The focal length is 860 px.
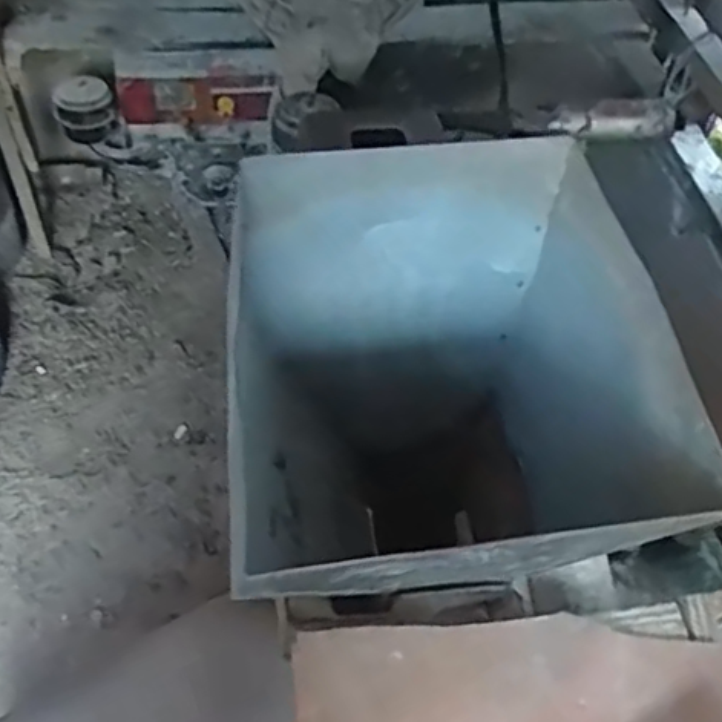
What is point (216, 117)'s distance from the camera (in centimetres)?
204.0

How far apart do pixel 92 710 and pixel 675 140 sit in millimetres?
1344

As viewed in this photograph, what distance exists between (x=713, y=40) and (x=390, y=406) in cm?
116.4

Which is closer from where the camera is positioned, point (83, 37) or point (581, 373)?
point (581, 373)

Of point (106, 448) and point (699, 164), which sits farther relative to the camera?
point (106, 448)

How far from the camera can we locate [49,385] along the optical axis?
6.411 feet

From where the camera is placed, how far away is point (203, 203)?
7.402 feet

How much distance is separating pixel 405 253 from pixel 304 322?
0.269 feet

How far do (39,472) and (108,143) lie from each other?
891 millimetres

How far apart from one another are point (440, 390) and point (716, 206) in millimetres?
1122

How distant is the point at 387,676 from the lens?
0.53 m

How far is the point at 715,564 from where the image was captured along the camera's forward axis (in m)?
0.73

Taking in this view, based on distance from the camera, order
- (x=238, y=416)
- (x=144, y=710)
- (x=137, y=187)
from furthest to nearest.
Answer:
(x=137, y=187), (x=144, y=710), (x=238, y=416)

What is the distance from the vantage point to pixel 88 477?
1.80 meters

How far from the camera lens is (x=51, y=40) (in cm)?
200.2

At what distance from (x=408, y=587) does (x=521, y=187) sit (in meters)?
0.28

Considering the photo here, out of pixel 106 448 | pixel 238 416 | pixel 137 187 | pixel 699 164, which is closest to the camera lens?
pixel 238 416

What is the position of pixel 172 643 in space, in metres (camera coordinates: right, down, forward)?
(-0.231, 0.345, 1.042)

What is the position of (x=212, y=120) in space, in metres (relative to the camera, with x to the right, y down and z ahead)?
(-0.358, -0.579, 2.052)

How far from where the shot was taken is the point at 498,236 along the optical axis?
57.7 centimetres

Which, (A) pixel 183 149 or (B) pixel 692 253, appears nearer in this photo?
(B) pixel 692 253

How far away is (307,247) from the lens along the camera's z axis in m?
0.56

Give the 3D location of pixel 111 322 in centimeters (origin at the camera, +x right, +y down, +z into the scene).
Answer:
(-61.1, -9.4, 207.9)
